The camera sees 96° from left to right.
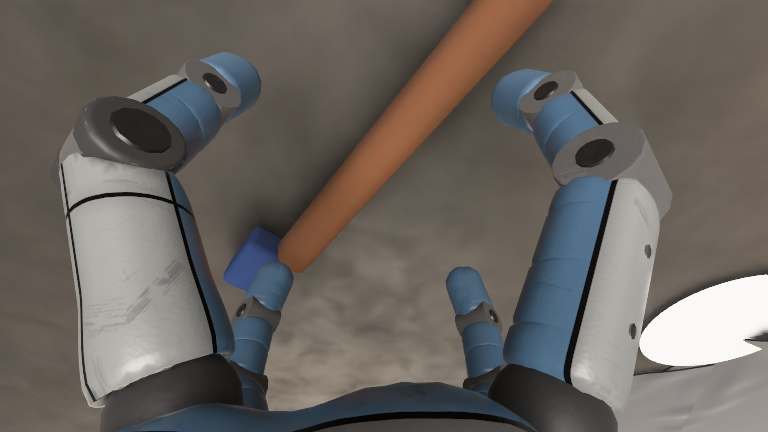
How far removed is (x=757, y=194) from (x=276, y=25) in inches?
9.08

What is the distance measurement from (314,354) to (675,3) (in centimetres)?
27.3

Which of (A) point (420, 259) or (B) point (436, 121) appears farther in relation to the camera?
(A) point (420, 259)

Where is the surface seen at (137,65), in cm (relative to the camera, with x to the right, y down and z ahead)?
(-9.4, -5.7, 13.2)

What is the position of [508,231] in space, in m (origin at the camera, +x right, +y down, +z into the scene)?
(0.066, 0.008, 0.183)

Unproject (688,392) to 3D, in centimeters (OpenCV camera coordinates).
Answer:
(25.5, 14.8, 29.0)

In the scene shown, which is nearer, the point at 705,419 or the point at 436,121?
the point at 436,121

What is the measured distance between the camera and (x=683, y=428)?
1.118 feet

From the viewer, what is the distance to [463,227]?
182 mm

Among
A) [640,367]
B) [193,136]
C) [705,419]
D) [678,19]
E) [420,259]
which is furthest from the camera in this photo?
[705,419]

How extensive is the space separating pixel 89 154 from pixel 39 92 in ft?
0.442

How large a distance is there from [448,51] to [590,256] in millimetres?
87

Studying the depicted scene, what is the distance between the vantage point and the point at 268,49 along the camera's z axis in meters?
0.128

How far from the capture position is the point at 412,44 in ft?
0.416

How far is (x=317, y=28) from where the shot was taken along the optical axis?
124 millimetres

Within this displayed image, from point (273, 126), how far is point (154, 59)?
4.8 centimetres

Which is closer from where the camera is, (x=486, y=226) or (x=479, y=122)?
(x=479, y=122)

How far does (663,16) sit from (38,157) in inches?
10.24

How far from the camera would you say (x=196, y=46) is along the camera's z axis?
12.7 centimetres

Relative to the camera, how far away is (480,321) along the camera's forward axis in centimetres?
13.3

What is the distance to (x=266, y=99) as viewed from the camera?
0.458 ft

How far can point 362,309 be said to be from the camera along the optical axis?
22.6 cm

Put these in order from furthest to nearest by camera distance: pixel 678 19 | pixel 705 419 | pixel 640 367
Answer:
1. pixel 705 419
2. pixel 640 367
3. pixel 678 19
